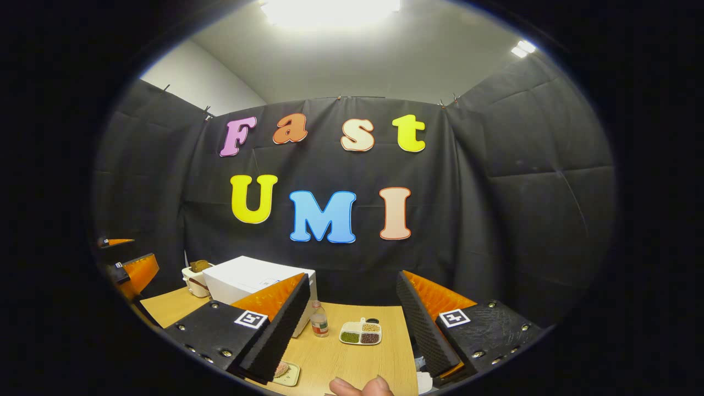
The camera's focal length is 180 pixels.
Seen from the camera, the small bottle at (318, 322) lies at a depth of 45 cm.
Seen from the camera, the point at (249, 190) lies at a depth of 87 cm.
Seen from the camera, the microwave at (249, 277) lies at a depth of 49 cm.
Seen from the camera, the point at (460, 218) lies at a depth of 72 cm.
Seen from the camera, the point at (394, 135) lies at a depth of 87 cm.
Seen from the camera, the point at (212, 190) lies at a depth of 87 cm.
